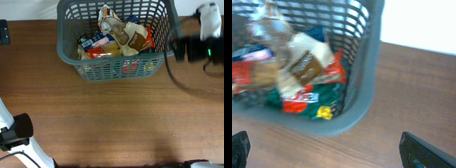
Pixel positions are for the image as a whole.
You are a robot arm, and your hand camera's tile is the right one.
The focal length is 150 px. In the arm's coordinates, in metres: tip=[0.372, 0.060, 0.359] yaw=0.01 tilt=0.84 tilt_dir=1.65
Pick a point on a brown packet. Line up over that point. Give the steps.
Brown packet: at (303, 65)
Spot straight below the gripper: (335, 147)
Error right in the picture ≈ -0.080 m
Error up in the picture ≈ 0.204 m
Picture right, in the arm's axes = (cos(yaw), sin(yaw)) = (cos(0.01), sin(0.01)) = (1.000, 0.010)
Picture up, in the arm's axes = (-sin(yaw), cos(yaw)) = (-0.010, 1.000)
Move = error right × picture right + error up × picture up = -0.080 × (1.000, 0.010) + 0.204 × (-0.010, 1.000) = (-0.082, 0.203) m
Target = tip + move = (0.372, 0.060) + (-0.082, 0.203) = (0.290, 0.263) m
Distance to move = √((-0.082)² + 0.203²) = 0.219 m
Lined up already (within 0.02 m)? 0.219 ≥ 0.02, so no
